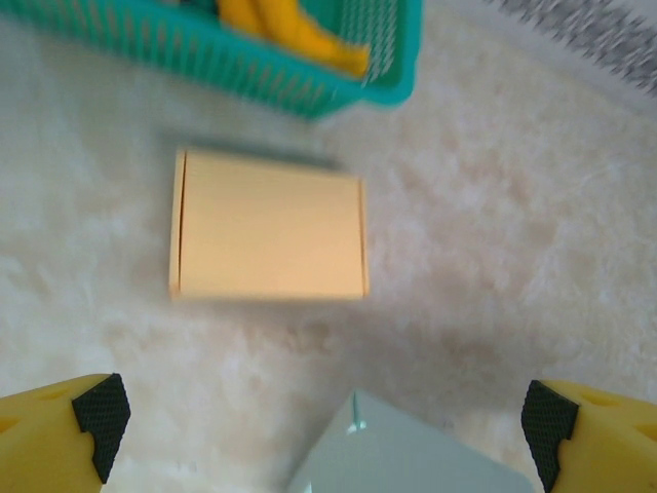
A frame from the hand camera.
In terms of distance from the camera, does the surface at (155, 399) exceed the surface at (294, 109)? Write 1 for yes and 0 for no.
Answer: 0
Estimate the camera's range to the surface at (499, 405). I need it in millimeters.
Answer: Approximately 410 millimetres.
How much distance separates the camera from the paper box at (269, 226)? I need it in millimeters.
Answer: It's about 303 millimetres away.
Is it the case that the surface at (148, 58) lies farther from the camera than the surface at (428, 164)? Write 1 for yes and 0 for no.
Answer: 0
What's the distance to the surface at (516, 147) from the camera position? I need it in millimeters.
Answer: Roughly 506 millimetres from the viewpoint.
The surface at (602, 169) is how far from the camera? I need it in millimeters.
Answer: Around 573 millimetres.
